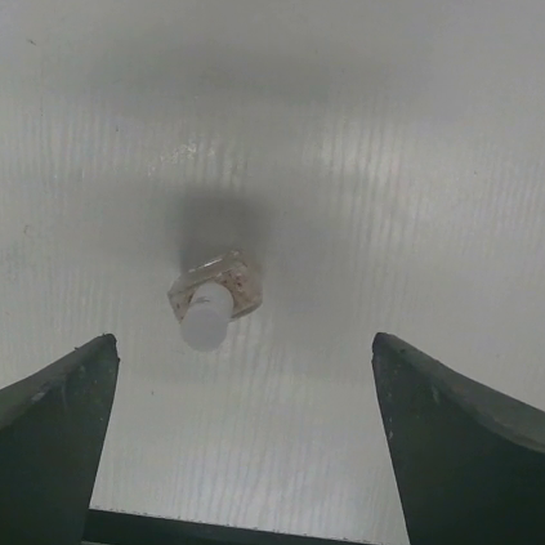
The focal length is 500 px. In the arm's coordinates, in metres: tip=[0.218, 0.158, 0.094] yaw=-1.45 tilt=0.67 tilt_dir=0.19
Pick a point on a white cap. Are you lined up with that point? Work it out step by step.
White cap: at (209, 313)
Going straight down, the gripper lands at: (253, 301)
Error right in the image ≈ -0.014 m
Error up in the image ≈ 0.004 m
Image right, in the arm's axes = (cos(yaw), sin(yaw)) = (cos(-1.45), sin(-1.45)) = (0.121, -0.993)
Image up, in the arm's axes = (-sin(yaw), cos(yaw)) = (0.993, 0.121)
Move = error right × image right + error up × image up = -0.014 × (0.121, -0.993) + 0.004 × (0.993, 0.121) = (0.002, 0.014) m
Target = tip + move = (0.218, 0.158) + (0.002, 0.014) = (0.220, 0.172) m
Distance to move = √(0.002² + 0.014²) = 0.014 m
Lined up (within 0.02 m)? 0.014 < 0.02, so yes
